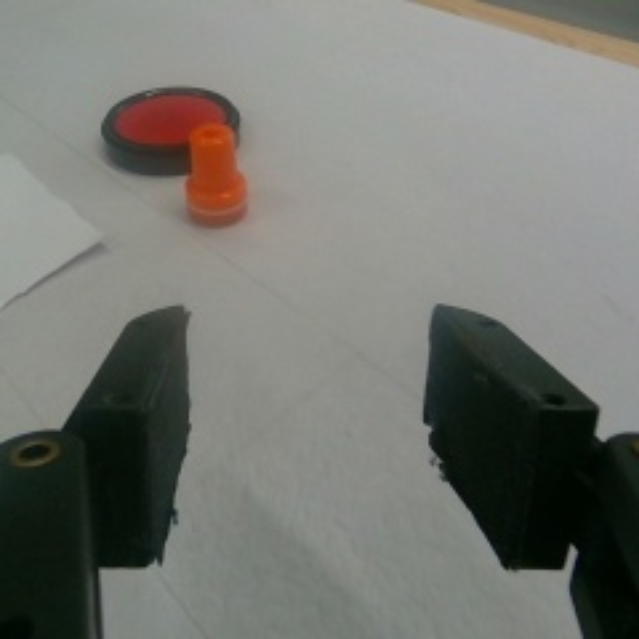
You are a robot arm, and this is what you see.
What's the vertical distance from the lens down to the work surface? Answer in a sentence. The camera is at 150 mm.
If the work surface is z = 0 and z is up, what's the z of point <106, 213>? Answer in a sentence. It's 0 mm up.
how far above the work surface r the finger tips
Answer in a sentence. I'd estimate 65 mm.
